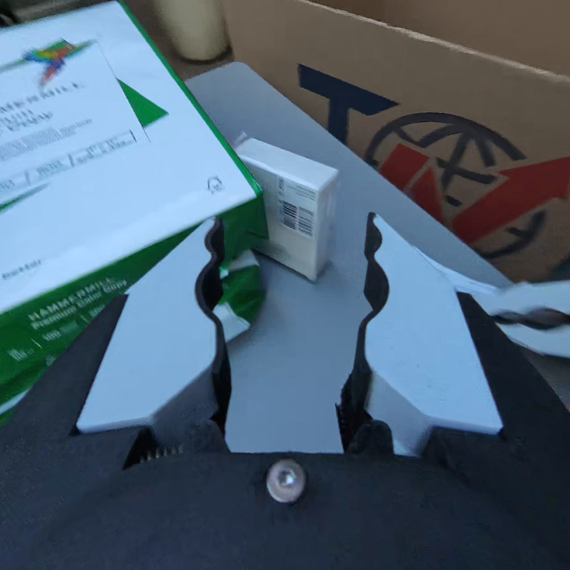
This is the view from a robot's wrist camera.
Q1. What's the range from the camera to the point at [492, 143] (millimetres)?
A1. 460 mm.

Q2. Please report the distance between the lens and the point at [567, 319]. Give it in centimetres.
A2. 27.9 cm.

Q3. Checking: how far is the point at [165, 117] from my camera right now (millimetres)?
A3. 299 mm.

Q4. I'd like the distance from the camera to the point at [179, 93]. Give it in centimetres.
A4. 31.5 cm.

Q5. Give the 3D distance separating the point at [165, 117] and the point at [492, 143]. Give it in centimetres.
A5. 45.2 cm.

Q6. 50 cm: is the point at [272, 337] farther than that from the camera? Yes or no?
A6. No.

